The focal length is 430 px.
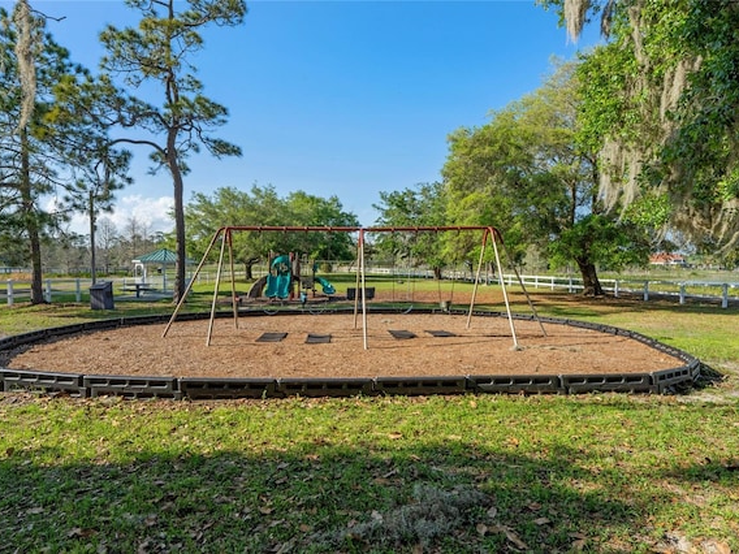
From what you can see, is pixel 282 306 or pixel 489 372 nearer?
pixel 489 372

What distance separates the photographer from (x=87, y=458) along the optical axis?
126 inches

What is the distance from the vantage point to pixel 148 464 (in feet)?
10.2

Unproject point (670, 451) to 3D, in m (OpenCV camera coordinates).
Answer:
(2.32, 1.35, 3.40)

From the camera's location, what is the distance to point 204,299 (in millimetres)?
16865

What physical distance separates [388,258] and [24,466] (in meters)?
46.6

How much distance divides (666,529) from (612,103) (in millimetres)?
8718

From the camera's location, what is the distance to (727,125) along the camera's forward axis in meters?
4.79

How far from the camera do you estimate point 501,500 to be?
268 centimetres

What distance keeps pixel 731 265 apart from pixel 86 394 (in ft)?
55.8

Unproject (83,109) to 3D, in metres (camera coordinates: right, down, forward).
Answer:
(-8.05, -4.71, 12.05)

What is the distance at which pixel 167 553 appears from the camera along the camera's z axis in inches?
86.2

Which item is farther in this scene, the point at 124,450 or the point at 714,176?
the point at 714,176

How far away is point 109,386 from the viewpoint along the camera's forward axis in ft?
15.3

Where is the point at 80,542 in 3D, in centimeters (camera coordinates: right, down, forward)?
(-152, 140, 225)

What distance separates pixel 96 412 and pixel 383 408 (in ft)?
9.22

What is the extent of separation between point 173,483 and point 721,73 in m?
6.38

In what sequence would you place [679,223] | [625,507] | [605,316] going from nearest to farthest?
1. [625,507]
2. [679,223]
3. [605,316]

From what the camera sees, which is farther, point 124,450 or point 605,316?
point 605,316

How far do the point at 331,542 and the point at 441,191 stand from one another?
40.6 m

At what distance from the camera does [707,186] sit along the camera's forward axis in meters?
7.97

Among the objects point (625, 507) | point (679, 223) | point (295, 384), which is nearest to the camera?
point (625, 507)

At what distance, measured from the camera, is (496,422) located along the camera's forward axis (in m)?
4.00
